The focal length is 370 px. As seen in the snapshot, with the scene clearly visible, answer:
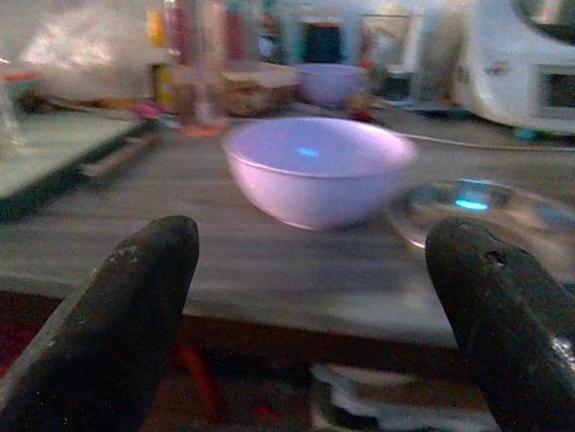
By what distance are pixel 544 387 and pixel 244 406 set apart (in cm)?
96.4

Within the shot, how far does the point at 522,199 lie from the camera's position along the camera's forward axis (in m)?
0.280

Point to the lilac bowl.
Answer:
[317, 169]

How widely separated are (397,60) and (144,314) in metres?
0.759

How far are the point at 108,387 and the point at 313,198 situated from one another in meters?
0.190

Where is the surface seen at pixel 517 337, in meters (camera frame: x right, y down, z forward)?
(0.039, 0.021, 0.063)

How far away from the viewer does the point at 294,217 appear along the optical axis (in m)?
0.261

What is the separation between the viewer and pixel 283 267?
249 millimetres

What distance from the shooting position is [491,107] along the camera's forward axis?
0.537 metres

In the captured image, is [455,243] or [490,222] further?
[490,222]

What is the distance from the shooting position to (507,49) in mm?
534

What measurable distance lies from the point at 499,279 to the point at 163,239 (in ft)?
0.227

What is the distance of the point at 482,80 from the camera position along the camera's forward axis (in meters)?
0.542

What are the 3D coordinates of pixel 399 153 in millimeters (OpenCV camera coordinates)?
(86, -49, 287)

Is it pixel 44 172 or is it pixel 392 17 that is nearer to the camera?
pixel 44 172

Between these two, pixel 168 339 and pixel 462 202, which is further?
pixel 462 202

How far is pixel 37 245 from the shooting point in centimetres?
26.9

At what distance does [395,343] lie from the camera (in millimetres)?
210
